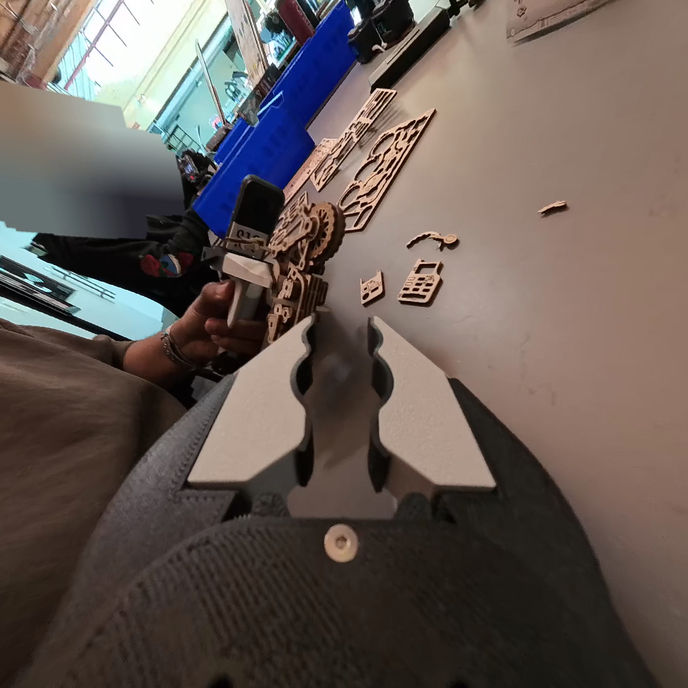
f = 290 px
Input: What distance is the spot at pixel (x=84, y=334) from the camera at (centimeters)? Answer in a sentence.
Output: Looking through the camera, the spot at pixel (x=84, y=334) is about 212.5 cm away.
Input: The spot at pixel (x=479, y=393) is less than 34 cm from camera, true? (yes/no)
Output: yes
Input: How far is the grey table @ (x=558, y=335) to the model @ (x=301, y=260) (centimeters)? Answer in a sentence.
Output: A string stretched from the grey table @ (x=558, y=335) to the model @ (x=301, y=260) would measure 14.0 cm.
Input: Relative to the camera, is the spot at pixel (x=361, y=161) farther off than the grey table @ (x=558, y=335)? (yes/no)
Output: yes
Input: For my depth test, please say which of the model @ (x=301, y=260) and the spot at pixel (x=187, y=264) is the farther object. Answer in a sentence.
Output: Of the model @ (x=301, y=260) and the spot at pixel (x=187, y=264), the one farther from the camera is the spot at pixel (x=187, y=264).
